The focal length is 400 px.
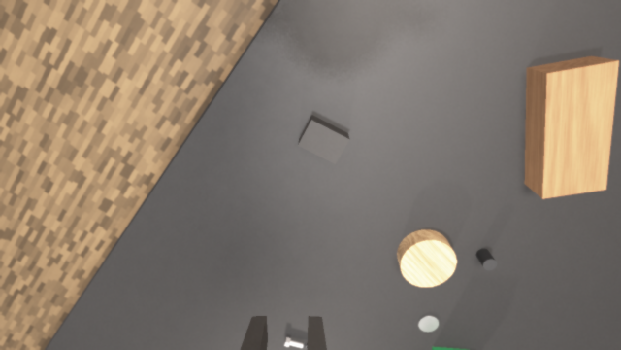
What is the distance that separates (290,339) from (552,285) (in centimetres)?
29.0

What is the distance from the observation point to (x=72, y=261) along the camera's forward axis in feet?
4.193

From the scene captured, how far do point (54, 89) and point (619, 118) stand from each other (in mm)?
1211

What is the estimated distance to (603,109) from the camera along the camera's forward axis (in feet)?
1.047

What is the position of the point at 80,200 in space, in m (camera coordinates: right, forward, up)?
(-0.689, 1.196, -0.077)

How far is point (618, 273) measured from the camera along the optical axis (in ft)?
1.368

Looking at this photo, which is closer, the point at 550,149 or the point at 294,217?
the point at 550,149

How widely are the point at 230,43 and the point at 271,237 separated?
74.4 centimetres

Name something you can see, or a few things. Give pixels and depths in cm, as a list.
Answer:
- coin (428, 323): 44.4 cm
- cap (486, 260): 39.2 cm
- cylinder (426, 258): 39.1 cm
- block (323, 139): 34.9 cm
- bolt (294, 343): 45.3 cm

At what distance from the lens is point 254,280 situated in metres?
0.430

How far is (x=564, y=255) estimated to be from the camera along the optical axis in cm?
41.0

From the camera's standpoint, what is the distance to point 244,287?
1.424 feet

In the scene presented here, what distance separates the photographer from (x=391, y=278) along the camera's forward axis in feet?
1.396

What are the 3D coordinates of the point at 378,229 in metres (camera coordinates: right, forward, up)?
(0.069, 0.404, -0.055)

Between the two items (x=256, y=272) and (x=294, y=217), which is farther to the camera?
(x=256, y=272)

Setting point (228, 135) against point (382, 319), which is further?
point (382, 319)

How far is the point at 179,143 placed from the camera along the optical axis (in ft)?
3.678

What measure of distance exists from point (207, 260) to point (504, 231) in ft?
1.002
